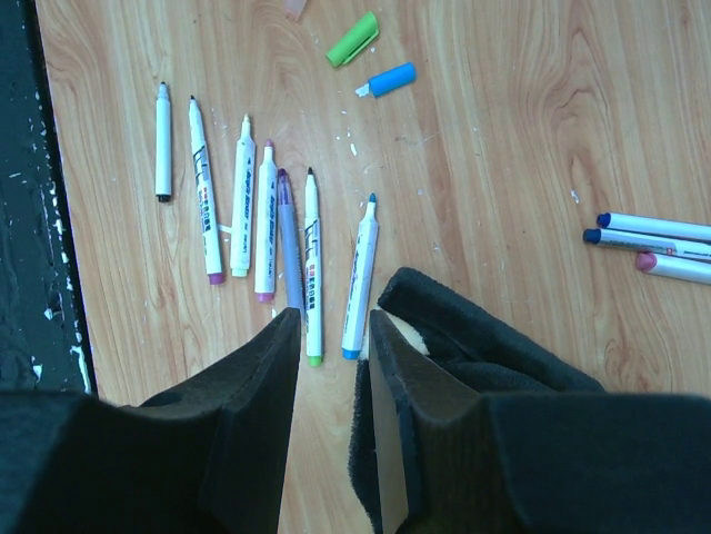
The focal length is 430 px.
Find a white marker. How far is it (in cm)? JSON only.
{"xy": [357, 308], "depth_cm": 28.9}
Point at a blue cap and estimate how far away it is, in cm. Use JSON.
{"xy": [386, 82], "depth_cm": 29.0}
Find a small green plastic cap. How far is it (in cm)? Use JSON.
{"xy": [363, 32], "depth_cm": 28.9}
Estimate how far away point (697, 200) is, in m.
0.282
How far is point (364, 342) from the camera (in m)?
0.293
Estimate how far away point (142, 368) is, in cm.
30.7
